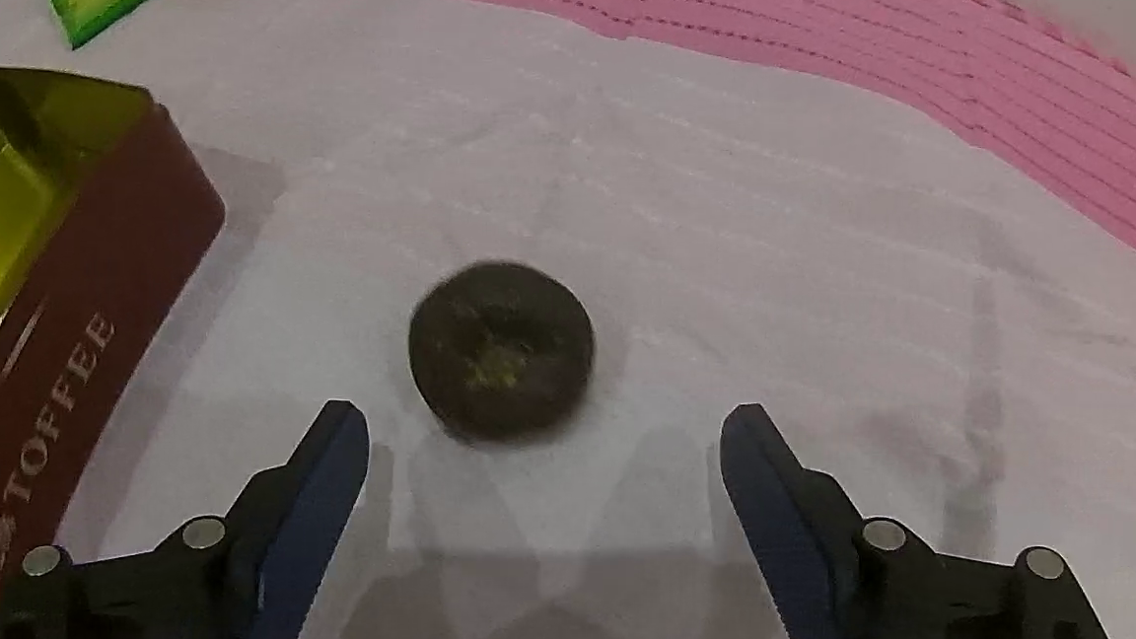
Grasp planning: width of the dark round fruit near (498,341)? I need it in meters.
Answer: About 0.043 meters, judging by the image.
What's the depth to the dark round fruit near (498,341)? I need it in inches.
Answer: That's 5.4 inches.
